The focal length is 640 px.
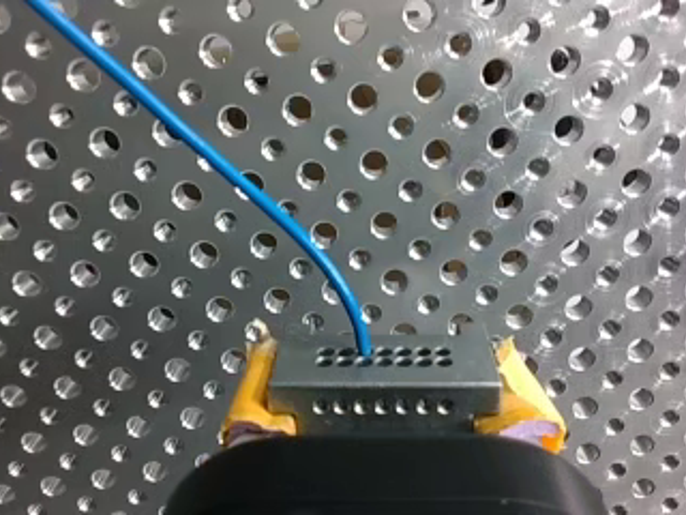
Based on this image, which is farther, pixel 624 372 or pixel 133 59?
pixel 624 372

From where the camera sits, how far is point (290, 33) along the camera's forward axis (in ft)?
0.631

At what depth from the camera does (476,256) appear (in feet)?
0.697

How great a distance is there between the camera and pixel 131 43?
7.64 inches

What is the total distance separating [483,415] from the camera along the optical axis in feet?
0.391

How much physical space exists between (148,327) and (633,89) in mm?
174

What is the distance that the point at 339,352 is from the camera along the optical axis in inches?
5.16

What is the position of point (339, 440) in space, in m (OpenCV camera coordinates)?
(0.000, 0.025, 0.087)

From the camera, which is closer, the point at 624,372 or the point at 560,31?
the point at 560,31

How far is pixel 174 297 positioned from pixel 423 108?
10.3cm

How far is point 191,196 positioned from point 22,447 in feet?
0.381

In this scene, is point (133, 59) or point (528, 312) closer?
point (133, 59)

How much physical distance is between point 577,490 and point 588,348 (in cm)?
15.2

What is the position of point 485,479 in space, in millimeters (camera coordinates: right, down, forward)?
(18, 28, 79)

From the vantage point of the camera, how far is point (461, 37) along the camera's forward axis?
19.3 centimetres

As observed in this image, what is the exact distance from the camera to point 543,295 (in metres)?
0.217

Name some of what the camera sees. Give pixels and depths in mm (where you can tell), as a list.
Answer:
- blue cable (213, 155)
- connector (384, 372): 123 mm

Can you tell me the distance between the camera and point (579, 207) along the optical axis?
205 millimetres
